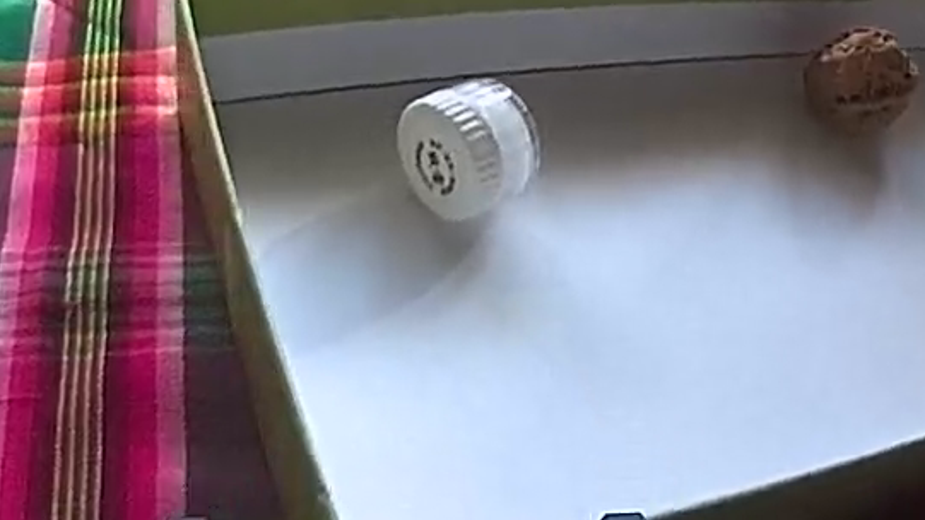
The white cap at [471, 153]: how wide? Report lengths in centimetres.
About 3.0 centimetres
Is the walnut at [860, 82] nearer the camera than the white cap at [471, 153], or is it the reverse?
The white cap
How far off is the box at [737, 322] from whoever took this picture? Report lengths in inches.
About 8.6 inches
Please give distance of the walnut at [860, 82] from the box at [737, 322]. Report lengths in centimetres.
About 8.4 centimetres
